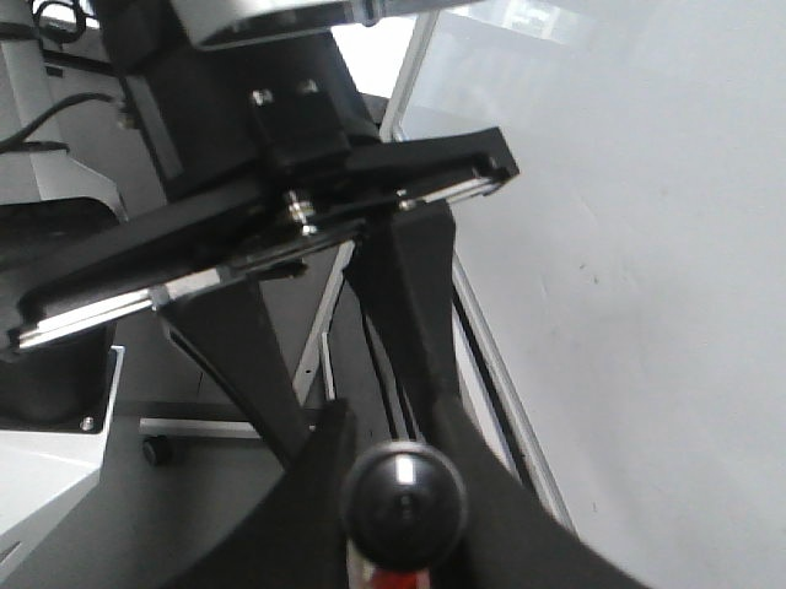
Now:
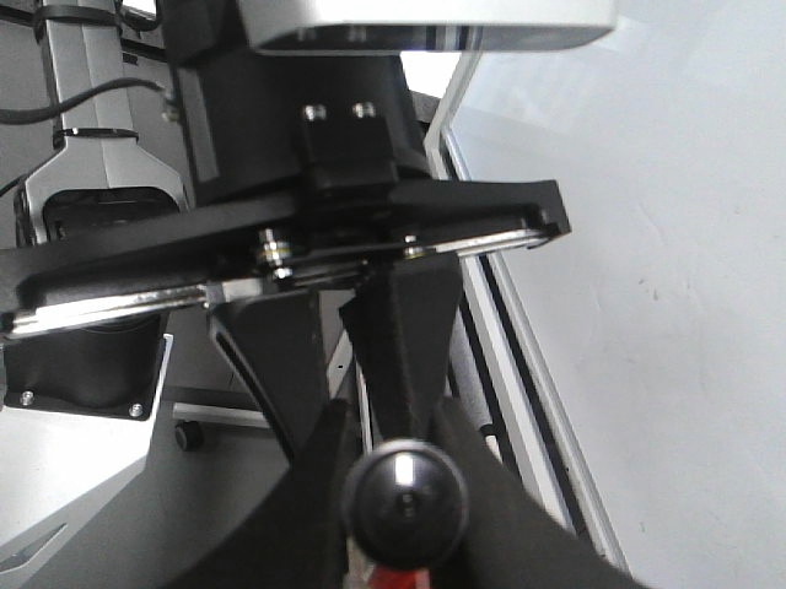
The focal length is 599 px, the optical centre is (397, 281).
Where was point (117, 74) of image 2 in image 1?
[44, 87]
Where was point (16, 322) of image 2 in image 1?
moved
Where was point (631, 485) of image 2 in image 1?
[582, 465]
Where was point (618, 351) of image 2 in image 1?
[565, 336]
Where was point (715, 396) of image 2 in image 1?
[653, 373]
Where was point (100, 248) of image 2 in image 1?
moved
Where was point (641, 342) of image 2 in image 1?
[585, 326]
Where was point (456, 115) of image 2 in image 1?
[405, 115]
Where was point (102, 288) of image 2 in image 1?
moved
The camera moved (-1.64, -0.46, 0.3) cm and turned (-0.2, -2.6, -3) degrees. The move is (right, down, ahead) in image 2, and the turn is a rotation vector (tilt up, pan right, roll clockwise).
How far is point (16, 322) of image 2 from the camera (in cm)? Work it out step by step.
Match in image 1: it moved, so can't triangulate
Depth by eye ~ 13.1 cm
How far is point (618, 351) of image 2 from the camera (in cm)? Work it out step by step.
Match in image 1: (565, 336)
Lens distortion: small
Corrected for the turn = (565, 336) rotated by (0.2, 2.6, 3) degrees = (592, 344)
Parallax in x = 592 - 618 = -26 px
Pixels from centre = 592 - 397 = 195 px
Depth = (focal length * move right - pixels from centre * move ahead) / parallax = (599 * (-1.64) - 195 * 0.3) / (-26) = (-982.36 - 58.5) / (-26) = -1040.86 / (-26) = 40.0 cm
